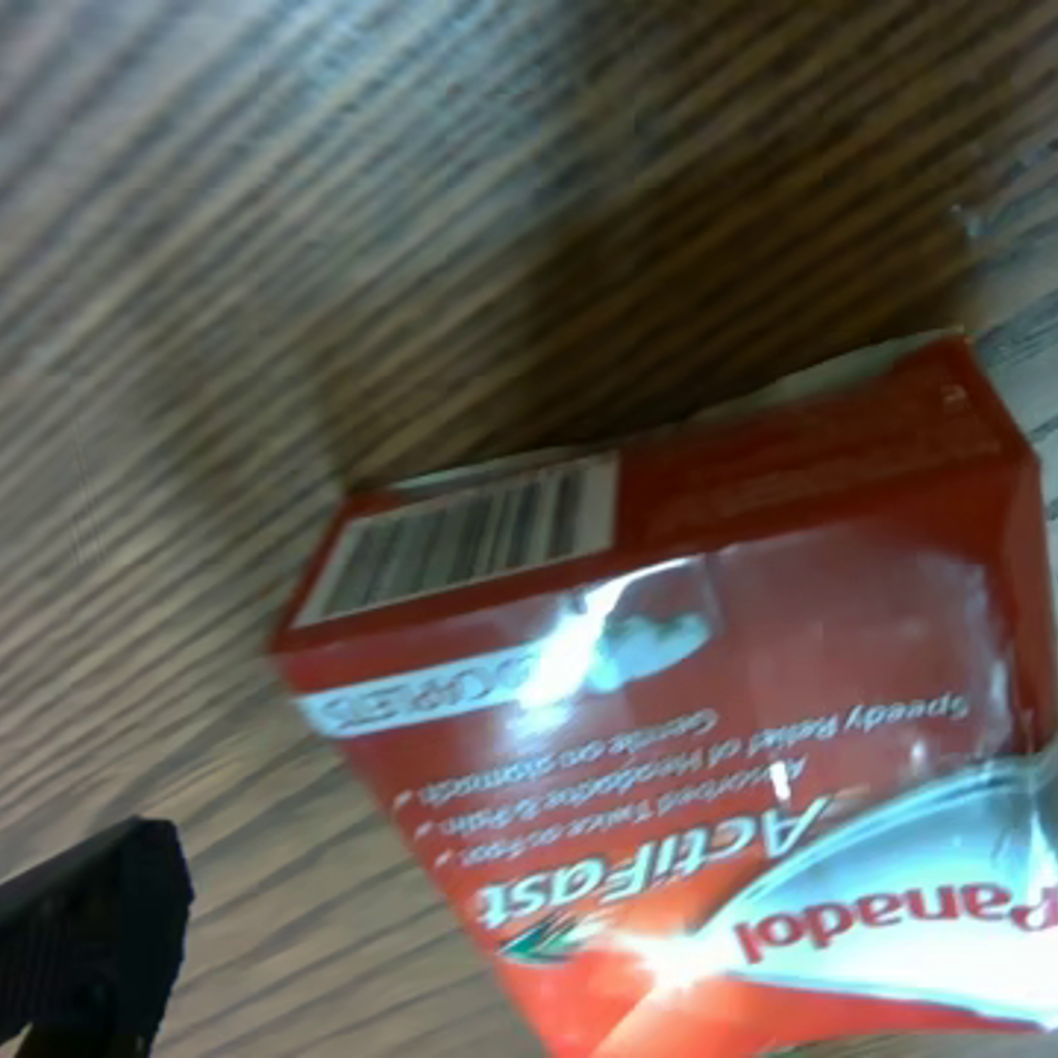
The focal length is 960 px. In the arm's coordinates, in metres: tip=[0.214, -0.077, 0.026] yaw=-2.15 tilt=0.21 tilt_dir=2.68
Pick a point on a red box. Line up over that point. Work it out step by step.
Red box: at (671, 671)
Spot straight below the gripper: (623, 826)
Error right in the image ≈ 0.005 m
Error up in the image ≈ 0.021 m
Image right, in the arm's axes = (cos(yaw), sin(yaw)) = (cos(-2.15), sin(-2.15)) = (-0.547, -0.837)
Image up, in the arm's axes = (-sin(yaw), cos(yaw)) = (0.837, -0.547)
Move = error right × image right + error up × image up = 0.005 × (-0.547, -0.837) + 0.021 × (0.837, -0.547) = (0.015, -0.016) m
Goal = tip + move = (0.214, -0.077) + (0.015, -0.016) = (0.229, -0.093) m
Distance to move = √(0.015² + (-0.016)²) = 0.022 m
Lined up to begin with (within 0.02 m)? 0.022 ≥ 0.02, so no
